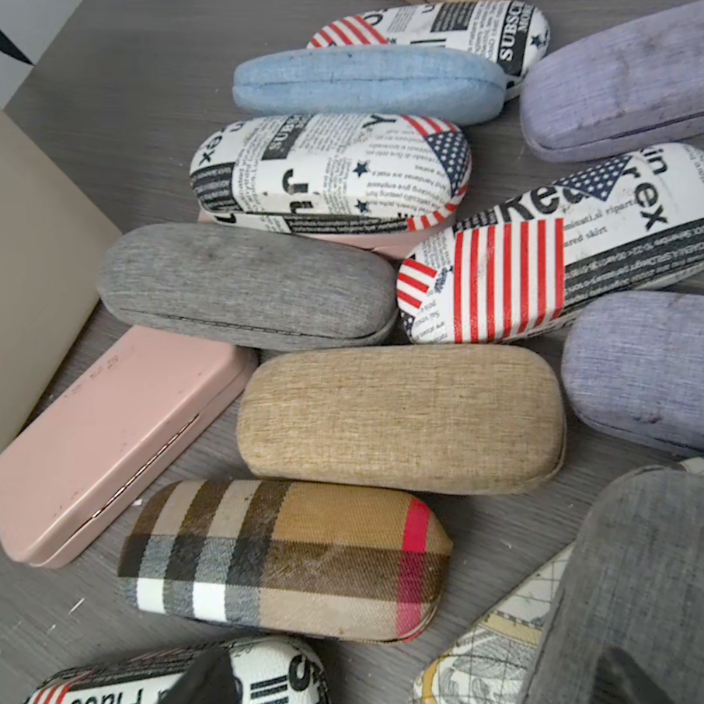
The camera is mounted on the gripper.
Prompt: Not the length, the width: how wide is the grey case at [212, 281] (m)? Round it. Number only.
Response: 0.06

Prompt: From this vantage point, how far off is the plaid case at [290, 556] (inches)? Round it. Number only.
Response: 9

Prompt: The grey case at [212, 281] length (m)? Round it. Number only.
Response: 0.15

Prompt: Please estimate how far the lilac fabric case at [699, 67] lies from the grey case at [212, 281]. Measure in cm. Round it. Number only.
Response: 25

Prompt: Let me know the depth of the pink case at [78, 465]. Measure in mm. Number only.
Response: 277

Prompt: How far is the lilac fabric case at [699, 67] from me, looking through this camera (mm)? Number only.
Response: 249

